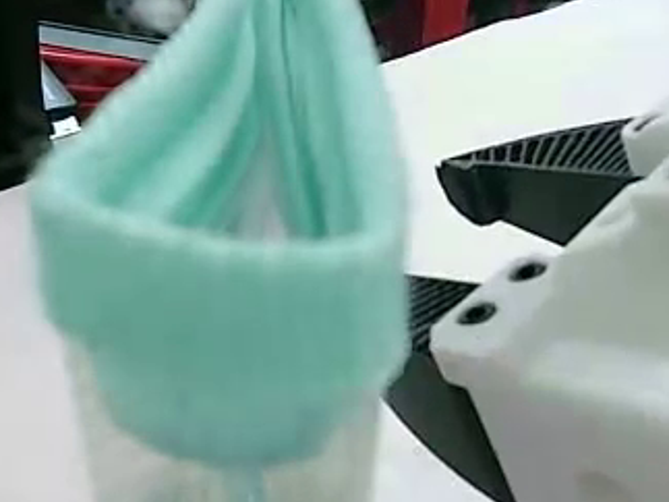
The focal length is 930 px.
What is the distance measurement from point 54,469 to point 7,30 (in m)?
0.395

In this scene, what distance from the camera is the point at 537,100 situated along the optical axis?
0.571 meters

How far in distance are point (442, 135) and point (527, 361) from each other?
0.422m

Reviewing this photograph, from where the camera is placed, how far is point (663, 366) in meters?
0.111

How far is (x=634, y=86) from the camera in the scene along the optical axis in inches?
23.21

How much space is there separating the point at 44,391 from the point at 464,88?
330mm

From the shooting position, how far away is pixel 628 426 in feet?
0.359

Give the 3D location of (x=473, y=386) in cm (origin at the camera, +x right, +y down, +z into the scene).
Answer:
(1.8, 1.8, 12.3)

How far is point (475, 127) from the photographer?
541mm

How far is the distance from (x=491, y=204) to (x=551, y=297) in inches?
3.53

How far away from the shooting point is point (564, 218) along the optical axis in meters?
0.189

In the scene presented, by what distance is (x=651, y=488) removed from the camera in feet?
0.368

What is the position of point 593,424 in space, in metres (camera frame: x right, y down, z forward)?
(0.031, 0.021, 0.113)

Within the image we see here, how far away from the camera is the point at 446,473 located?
0.334 metres

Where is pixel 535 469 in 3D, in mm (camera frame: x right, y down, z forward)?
(27, 29, 125)

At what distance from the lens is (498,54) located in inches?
24.31

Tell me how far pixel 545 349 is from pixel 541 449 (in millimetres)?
13

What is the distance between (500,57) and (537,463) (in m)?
0.519
